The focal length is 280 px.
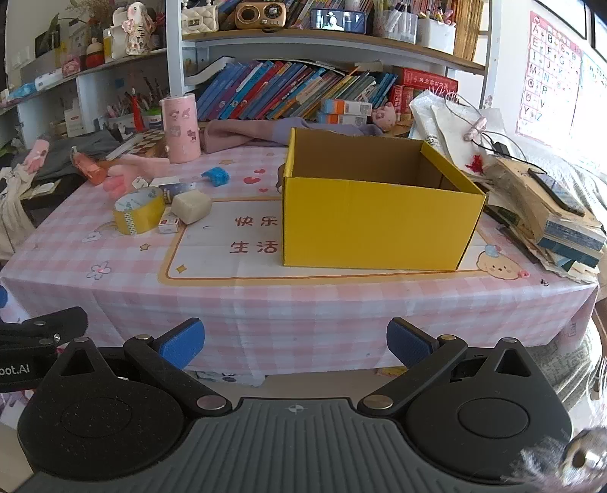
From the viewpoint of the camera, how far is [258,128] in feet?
2.215

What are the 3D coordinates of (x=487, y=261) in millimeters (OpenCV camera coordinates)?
(296, 13, 360)

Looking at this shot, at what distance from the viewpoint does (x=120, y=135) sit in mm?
749

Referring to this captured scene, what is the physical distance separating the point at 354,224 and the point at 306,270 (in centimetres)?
8.1

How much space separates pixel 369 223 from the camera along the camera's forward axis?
0.975 feet

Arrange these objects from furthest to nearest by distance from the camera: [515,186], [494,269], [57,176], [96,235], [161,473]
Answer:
[57,176] > [515,186] > [96,235] > [494,269] > [161,473]

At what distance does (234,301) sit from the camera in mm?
301

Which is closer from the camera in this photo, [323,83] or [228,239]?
[228,239]

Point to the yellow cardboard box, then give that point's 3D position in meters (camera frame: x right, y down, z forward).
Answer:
(378, 224), at (0.092, -0.031, 0.297)

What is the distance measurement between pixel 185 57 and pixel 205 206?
2.097 feet

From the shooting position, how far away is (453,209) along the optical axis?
11.04 inches

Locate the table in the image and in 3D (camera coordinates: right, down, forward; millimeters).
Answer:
(304,303), at (11, 55, 303)

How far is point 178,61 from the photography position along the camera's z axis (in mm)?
595

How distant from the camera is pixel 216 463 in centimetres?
3.8

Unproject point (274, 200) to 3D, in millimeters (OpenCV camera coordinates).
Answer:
(-31, -86, 469)

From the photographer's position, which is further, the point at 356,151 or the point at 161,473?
the point at 356,151

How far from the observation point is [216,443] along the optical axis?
1.71 inches

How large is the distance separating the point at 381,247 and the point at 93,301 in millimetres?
376

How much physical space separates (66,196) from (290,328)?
640 mm
